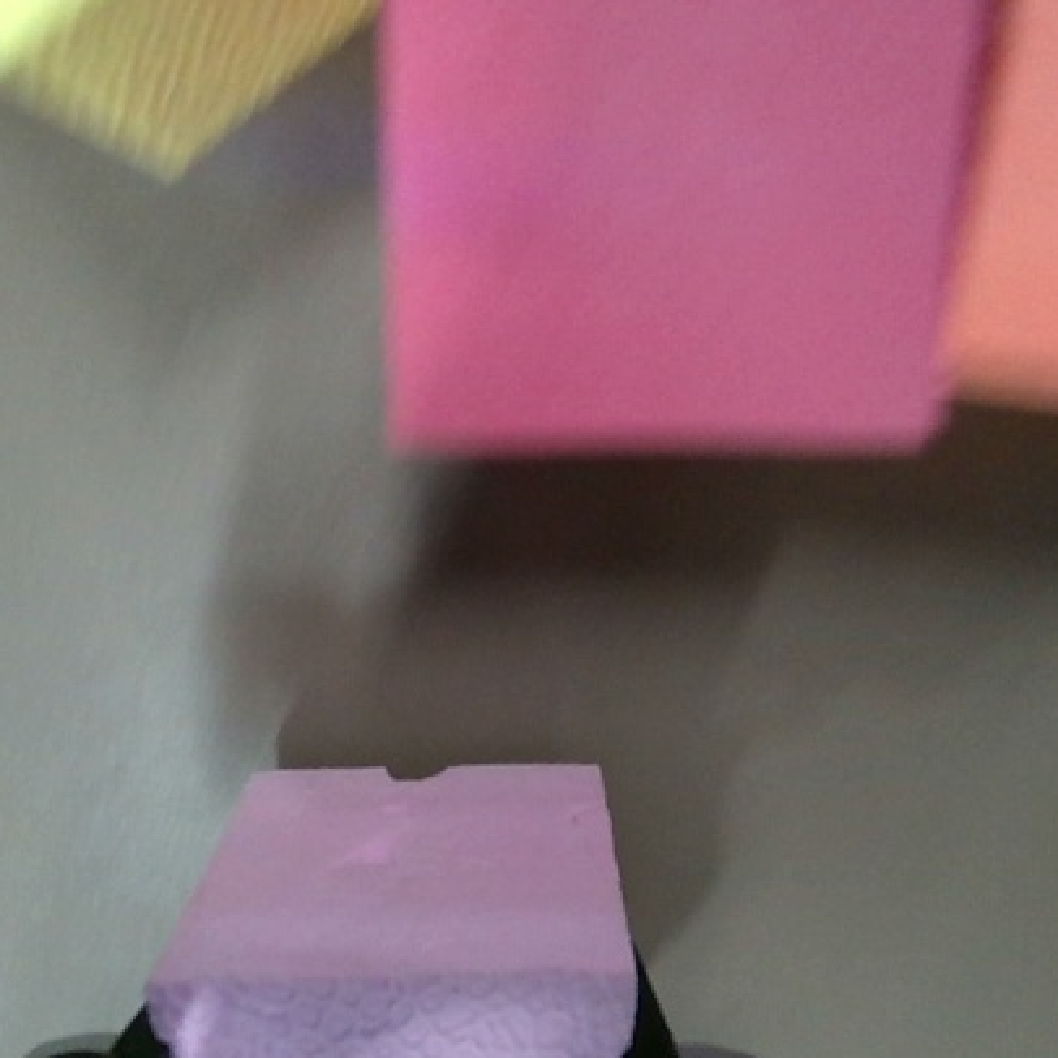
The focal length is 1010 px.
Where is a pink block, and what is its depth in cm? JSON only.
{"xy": [673, 214], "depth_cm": 10.3}
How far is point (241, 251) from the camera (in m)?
0.162
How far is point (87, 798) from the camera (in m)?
0.187
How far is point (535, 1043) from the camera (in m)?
0.118
